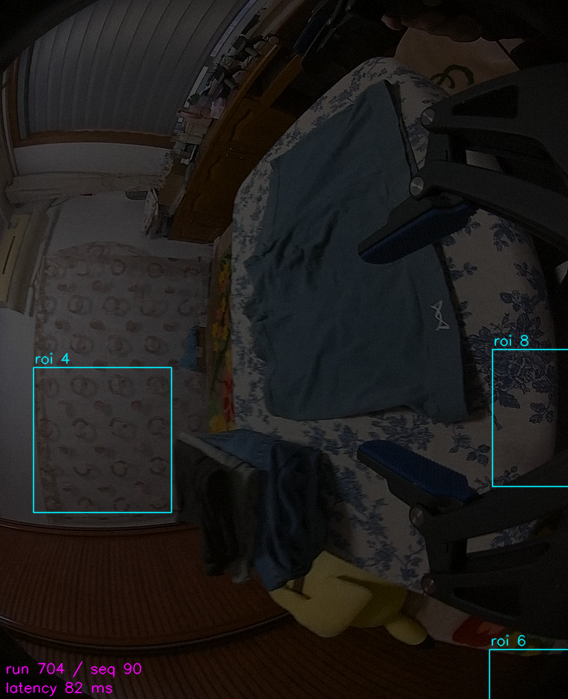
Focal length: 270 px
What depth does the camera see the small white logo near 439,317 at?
17.7 cm from the camera.
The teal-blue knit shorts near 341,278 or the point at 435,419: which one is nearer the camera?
Looks like the point at 435,419.
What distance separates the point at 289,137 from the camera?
Approximately 37.1 cm.
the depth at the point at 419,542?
I'd say 17.1 cm.
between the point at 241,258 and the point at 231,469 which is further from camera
The point at 241,258 sits farther back.
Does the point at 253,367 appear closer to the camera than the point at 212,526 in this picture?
No.
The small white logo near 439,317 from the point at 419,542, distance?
Looks like 19.4 cm.
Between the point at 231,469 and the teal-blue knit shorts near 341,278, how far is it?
Close to 23.1 cm.
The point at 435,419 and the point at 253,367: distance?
Best guess: 31.2 cm.
